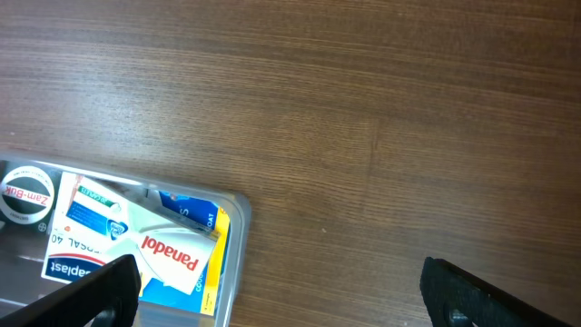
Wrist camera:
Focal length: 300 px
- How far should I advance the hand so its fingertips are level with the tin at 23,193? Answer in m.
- 0.167 meters.
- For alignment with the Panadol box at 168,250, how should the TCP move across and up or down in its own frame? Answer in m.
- Left: 0.097 meters, down: 0.092 meters.
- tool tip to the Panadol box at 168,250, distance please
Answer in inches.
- 6.9 inches.
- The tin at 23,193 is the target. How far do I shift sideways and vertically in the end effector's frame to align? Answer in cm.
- Left: 25.4 centimeters, down: 7.1 centimeters.
